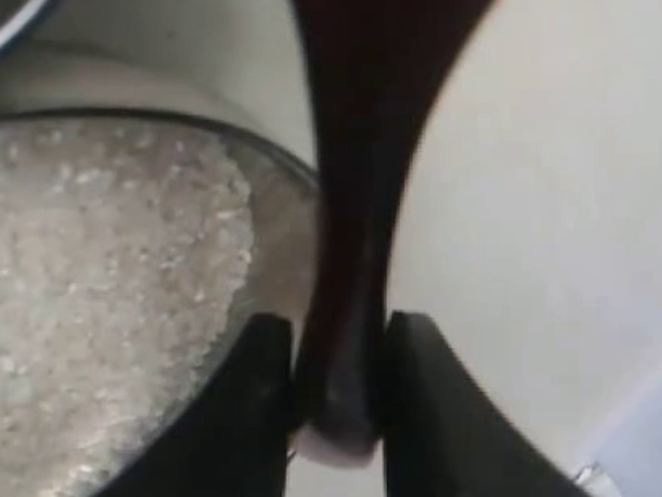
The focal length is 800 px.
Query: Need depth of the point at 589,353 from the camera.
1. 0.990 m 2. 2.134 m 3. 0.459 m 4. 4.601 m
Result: 3
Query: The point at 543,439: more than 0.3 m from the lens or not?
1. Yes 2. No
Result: 1
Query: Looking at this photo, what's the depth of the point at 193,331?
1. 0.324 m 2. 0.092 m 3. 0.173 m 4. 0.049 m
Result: 3
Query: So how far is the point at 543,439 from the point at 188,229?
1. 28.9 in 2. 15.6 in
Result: 2
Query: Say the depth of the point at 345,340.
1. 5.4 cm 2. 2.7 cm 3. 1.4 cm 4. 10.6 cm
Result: 4
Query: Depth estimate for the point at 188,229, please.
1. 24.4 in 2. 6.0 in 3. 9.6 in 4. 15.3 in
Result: 2
